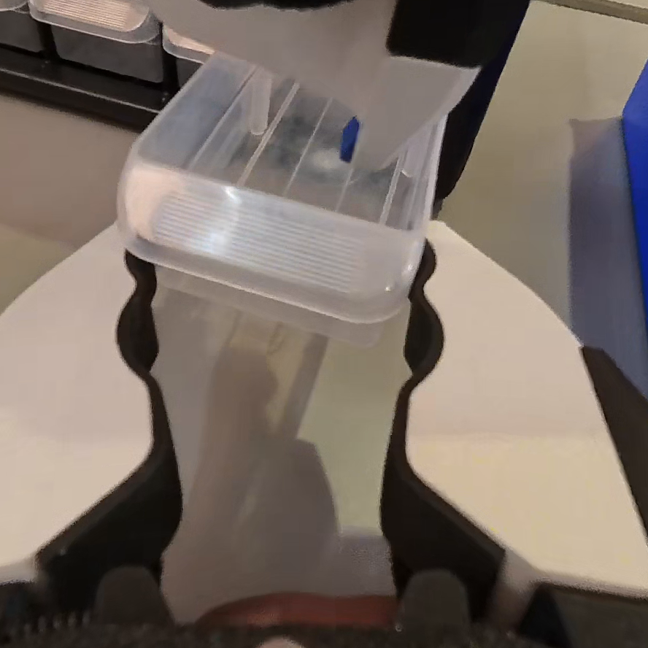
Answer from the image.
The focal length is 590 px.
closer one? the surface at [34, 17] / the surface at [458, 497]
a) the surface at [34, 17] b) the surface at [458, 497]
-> b
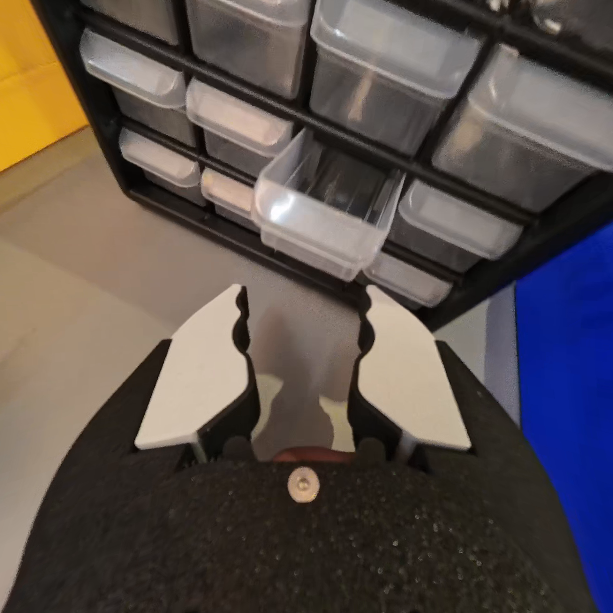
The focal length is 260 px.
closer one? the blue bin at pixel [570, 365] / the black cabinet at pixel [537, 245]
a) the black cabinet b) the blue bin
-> a
